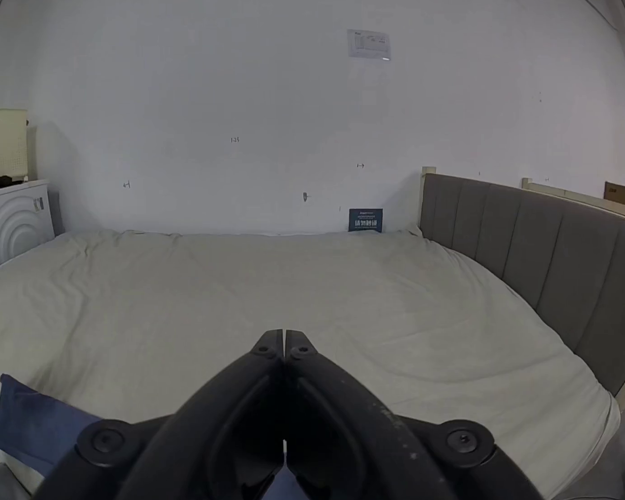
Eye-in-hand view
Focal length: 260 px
The picture puts the surface at 335,223 at a depth of 129.2 centimeters.
Going straight from the surface at 264,240 to the surface at 336,40 covers 105.4 centimeters.
The depth of the surface at 85,175 is 107.5 centimeters.
The estimated distance from the surface at 286,78 to the surface at 85,175 is 129.8 centimeters.
A string stretched from the surface at 195,86 to the surface at 186,118 would measure 17.0 centimeters.
The camera's distance to the surface at 195,86 comes out to 99.7 centimeters.
From the viewpoint of this photo, the surface at 264,240 is 111.7 centimeters away.
